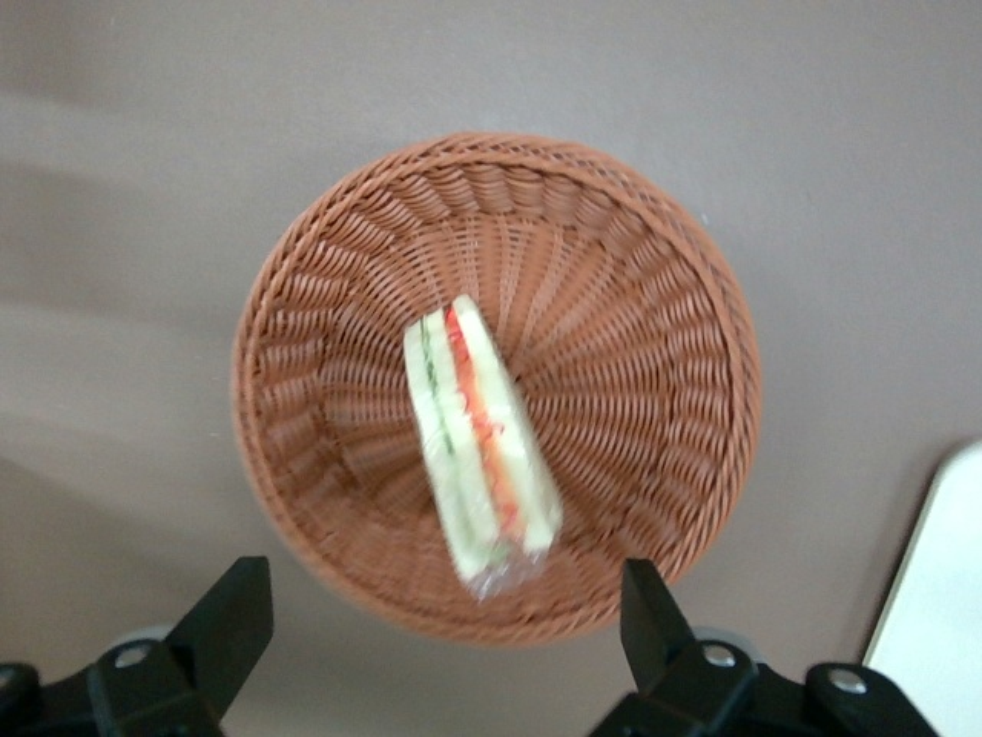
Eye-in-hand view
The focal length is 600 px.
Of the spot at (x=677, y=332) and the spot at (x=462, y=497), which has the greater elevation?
The spot at (x=462, y=497).
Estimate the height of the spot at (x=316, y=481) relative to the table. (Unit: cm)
Approx. 2.9 cm.
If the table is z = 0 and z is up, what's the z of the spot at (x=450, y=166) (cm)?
Approx. 4.7 cm.
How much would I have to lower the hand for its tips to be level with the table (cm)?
Approx. 22.7 cm.
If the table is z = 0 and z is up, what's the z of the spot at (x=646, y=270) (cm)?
Approx. 2.4 cm.
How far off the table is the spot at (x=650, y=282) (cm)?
Approx. 2.2 cm.
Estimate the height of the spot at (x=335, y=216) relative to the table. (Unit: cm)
Approx. 5.6 cm.
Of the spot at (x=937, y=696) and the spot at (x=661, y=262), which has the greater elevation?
The spot at (x=661, y=262).
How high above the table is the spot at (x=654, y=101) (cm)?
Approx. 0.0 cm.
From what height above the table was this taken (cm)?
Approx. 37.5 cm.
